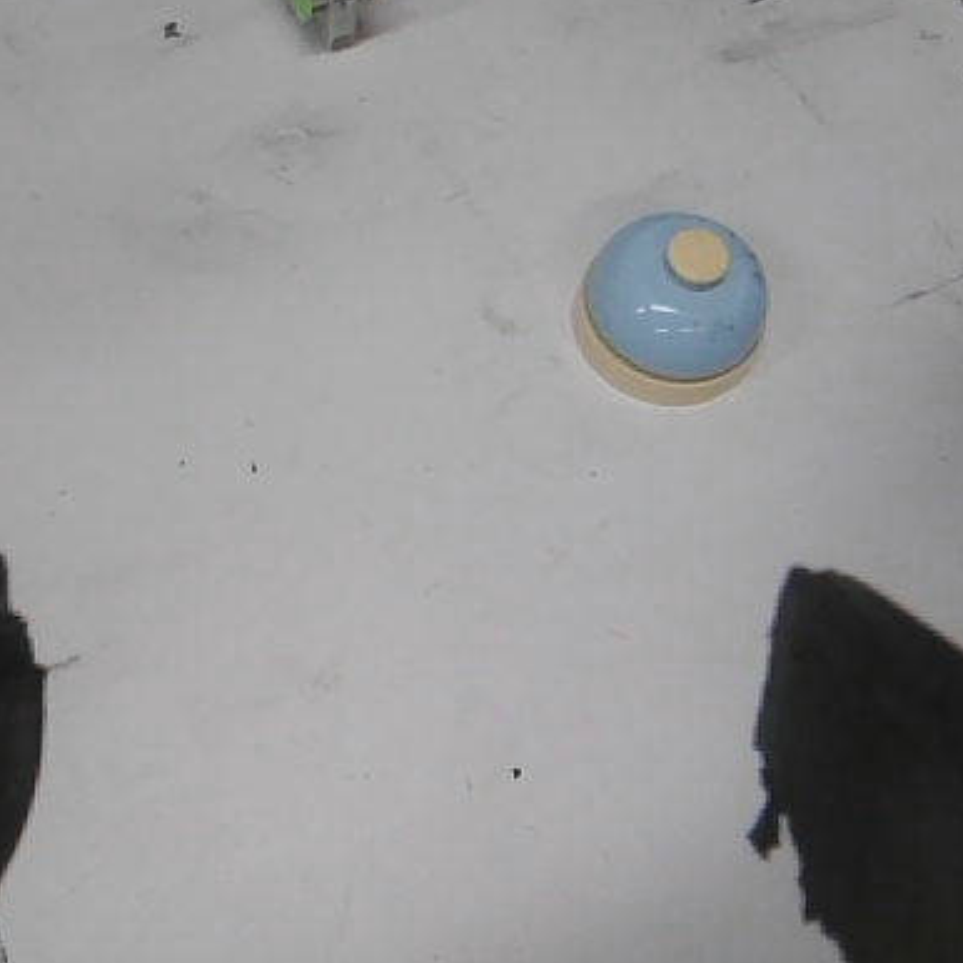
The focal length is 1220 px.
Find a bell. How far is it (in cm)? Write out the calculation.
Location: (679, 308)
Edges: (636, 399), (708, 218)
Apparent size = √((708 − 636)² + (399 − 218)²) = 195 px
Real size ≈ 6.2 cm
Depth = focal length × real size ÷ apparent size = 1220 × 6.2 ÷ 195 = 38.8 cm
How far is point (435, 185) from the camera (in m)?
0.441
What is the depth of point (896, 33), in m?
0.488
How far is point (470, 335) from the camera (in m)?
0.411
